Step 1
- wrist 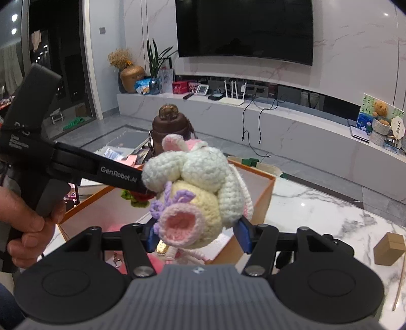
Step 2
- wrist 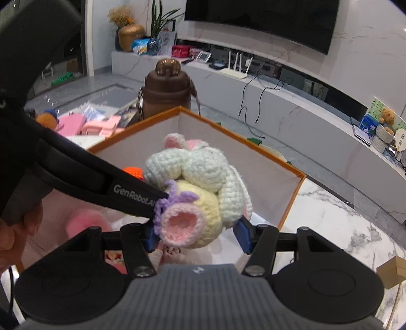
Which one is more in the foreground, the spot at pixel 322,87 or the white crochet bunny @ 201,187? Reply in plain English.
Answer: The white crochet bunny @ 201,187 is nearer.
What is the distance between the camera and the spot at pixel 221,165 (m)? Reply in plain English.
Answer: I'd estimate 0.12 metres.
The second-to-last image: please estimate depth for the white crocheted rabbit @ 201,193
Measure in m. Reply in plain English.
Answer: About 0.11 metres from the camera.
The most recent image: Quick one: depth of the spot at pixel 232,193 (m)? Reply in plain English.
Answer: Around 0.12 metres.
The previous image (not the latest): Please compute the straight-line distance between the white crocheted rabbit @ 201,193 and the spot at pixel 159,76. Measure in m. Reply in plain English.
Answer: Around 2.10 metres, point to point.
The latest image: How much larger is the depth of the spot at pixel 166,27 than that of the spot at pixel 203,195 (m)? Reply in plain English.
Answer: Estimated 1.39 metres.
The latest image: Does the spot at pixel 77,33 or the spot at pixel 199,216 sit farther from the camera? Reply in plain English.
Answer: I think the spot at pixel 77,33.
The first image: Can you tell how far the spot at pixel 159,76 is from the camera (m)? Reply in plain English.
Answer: Around 1.88 metres.
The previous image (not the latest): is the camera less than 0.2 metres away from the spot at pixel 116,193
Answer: no
